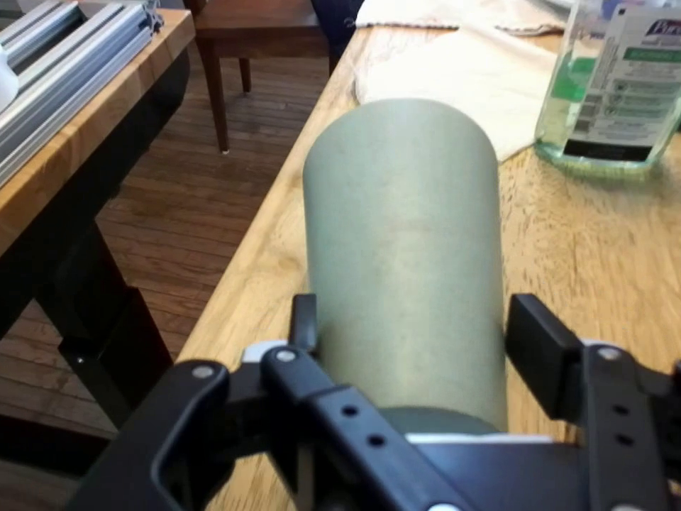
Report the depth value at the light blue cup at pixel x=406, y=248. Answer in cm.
14.9 centimetres, roughly.

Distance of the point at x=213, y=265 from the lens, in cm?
Somewhere near 150.7 centimetres.

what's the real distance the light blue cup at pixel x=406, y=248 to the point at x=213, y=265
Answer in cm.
Looks like 141.3 centimetres.

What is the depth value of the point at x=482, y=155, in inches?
6.8 inches, roughly.

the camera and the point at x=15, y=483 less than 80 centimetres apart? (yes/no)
no

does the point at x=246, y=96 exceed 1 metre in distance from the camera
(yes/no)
yes

